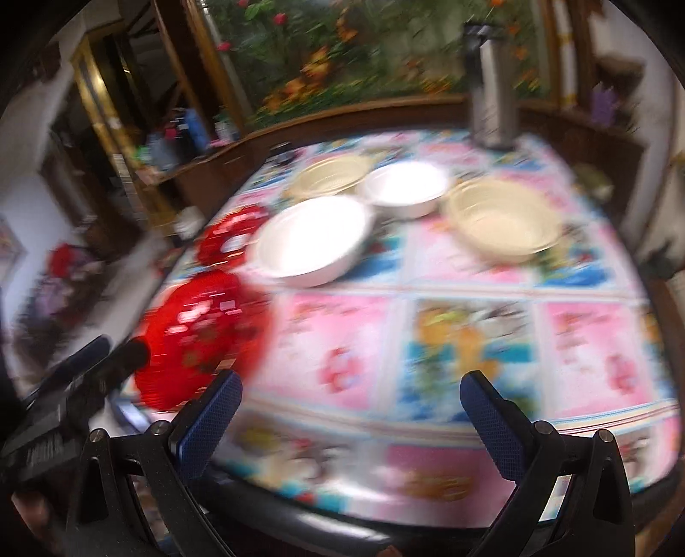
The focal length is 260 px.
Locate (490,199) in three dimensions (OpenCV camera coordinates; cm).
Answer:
(19.5, -13.3, 31.0)

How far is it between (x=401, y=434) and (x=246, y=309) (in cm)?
22.9

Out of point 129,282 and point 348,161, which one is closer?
point 348,161

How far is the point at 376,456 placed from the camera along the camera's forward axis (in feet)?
0.58

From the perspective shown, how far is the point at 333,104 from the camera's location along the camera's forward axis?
1143 mm

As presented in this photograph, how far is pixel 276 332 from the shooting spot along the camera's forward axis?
28.8 centimetres

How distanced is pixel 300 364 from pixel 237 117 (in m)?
1.63

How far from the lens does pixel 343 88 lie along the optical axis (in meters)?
1.09

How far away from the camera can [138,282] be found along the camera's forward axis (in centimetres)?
214.2

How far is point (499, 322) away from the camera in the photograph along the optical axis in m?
0.23

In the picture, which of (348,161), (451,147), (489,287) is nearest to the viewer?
(489,287)

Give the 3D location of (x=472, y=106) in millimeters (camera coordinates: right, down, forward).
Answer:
(262, -402, 412)

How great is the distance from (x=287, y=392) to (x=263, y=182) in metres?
0.56

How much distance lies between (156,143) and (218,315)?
1909 millimetres

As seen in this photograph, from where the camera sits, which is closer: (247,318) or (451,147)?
(247,318)

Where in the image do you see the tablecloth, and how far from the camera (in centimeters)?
[471, 274], 27.3 centimeters

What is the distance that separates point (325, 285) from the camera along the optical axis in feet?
1.03

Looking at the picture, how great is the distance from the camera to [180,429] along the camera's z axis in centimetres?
6.4
